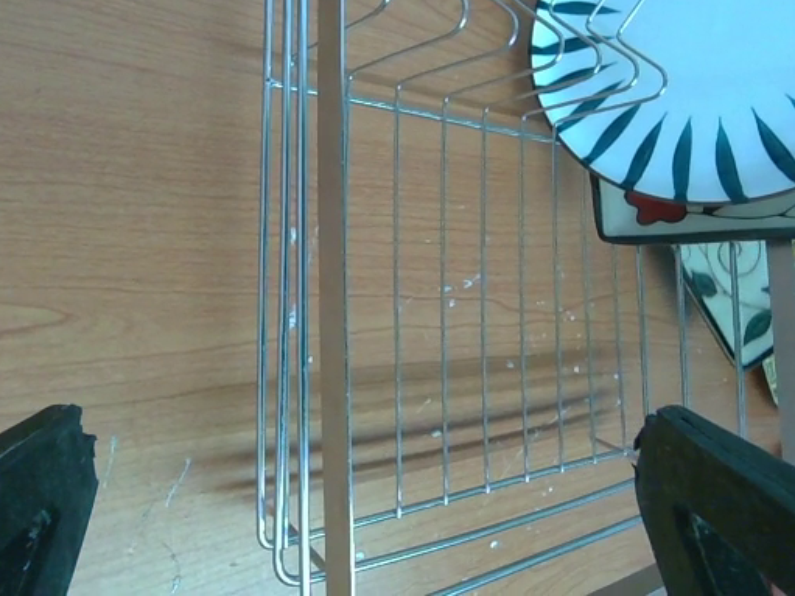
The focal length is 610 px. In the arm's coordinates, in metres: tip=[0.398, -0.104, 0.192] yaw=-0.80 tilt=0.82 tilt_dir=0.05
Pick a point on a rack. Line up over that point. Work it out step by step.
Rack: pixel (489, 346)
Going straight down, the gripper lands at: (105, 368)
Gap right in the picture ≈ 0.214 m
Gap up in the picture ≈ 0.002 m
Picture right, in the arm's axes = (cos(yaw), sin(yaw)) = (cos(-0.80), sin(-0.80)) = (0.697, -0.717)
Picture up, in the arm's axes = (-sin(yaw), cos(yaw)) = (0.717, 0.697)
Move = gap right × picture right + gap up × picture up = 0.214 × (0.697, -0.717) + 0.002 × (0.717, 0.697) = (0.151, -0.152) m
New position = tip + move = (0.398, -0.104) + (0.151, -0.152) = (0.549, -0.256) m
Distance to move = √(0.151² + (-0.152)²) = 0.214 m
Already lined up (within 0.02 m)? 0.214 ≥ 0.02, so no
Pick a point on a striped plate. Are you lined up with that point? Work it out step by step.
Striped plate: pixel (747, 19)
Going straight down, the gripper lands at: (105, 368)
Gap right in the picture ≈ 0.289 m
Gap up in the picture ≈ 0.177 m
Picture right, in the arm's axes = (cos(yaw), sin(yaw)) = (cos(-0.80), sin(-0.80)) = (0.697, -0.717)
Picture up, in the arm's axes = (-sin(yaw), cos(yaw)) = (0.717, 0.697)
Move = gap right × picture right + gap up × picture up = 0.289 × (0.697, -0.717) + 0.177 × (0.717, 0.697) = (0.328, -0.084) m
New position = tip + move = (0.398, -0.104) + (0.328, -0.084) = (0.726, -0.188) m
Distance to move = √(0.328² + (-0.084)²) = 0.339 m
Lined up (within 0.02 m)? 0.339 ≥ 0.02, so no
